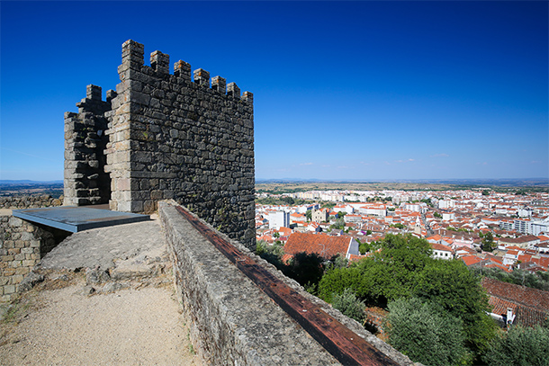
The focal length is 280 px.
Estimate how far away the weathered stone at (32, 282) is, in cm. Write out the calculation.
Endpoints: (17, 292), (43, 274)
Actual size ≈ 34.3 cm
Size in the image = √((43 - 17)² + (292 - 274)²) = 32 px
Distance = focal length · actual size / size in the image = 280 · 34.3 / 32 = 300.1 cm
